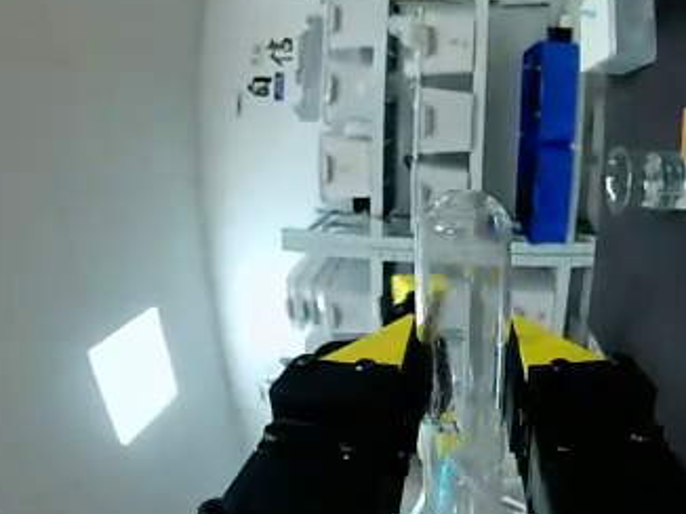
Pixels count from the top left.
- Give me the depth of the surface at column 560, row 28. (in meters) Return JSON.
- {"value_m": 1.499}
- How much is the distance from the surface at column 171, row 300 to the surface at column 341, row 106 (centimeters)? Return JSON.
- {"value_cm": 159.1}
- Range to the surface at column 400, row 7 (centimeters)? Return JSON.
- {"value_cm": 199.7}
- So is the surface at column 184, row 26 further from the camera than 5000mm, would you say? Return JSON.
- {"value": false}
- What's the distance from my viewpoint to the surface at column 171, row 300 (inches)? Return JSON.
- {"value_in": 102.1}
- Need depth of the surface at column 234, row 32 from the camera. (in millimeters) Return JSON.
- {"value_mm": 2397}
